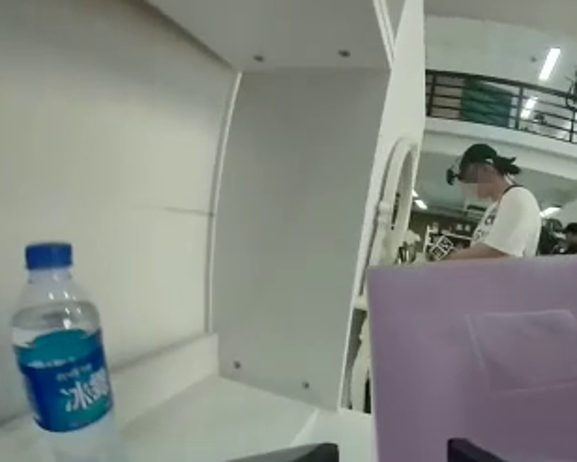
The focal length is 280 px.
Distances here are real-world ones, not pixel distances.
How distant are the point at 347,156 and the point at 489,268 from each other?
26.7cm

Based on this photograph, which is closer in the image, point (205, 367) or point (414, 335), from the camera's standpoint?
point (414, 335)

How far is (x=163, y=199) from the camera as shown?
1.379 feet

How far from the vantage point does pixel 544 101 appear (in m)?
2.93

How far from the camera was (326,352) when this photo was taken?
386mm

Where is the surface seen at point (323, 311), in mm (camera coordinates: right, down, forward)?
(45, 112, 391)

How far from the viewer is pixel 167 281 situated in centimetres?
43.3

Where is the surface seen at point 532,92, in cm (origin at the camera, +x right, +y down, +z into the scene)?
(317.1, -227.0, 303.8)

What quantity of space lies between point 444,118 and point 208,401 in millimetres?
4195

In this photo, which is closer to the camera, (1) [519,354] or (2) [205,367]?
(1) [519,354]

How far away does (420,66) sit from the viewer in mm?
1648

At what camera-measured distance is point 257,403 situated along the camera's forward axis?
38.3 centimetres

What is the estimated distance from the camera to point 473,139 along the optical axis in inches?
128.29

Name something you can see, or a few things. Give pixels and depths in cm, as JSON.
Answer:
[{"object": "folder", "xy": [525, 376], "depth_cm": 10.1}]

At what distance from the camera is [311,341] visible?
39.7cm

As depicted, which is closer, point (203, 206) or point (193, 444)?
point (193, 444)

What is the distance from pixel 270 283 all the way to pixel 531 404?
0.37 m

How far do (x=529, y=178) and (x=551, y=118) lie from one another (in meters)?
0.96
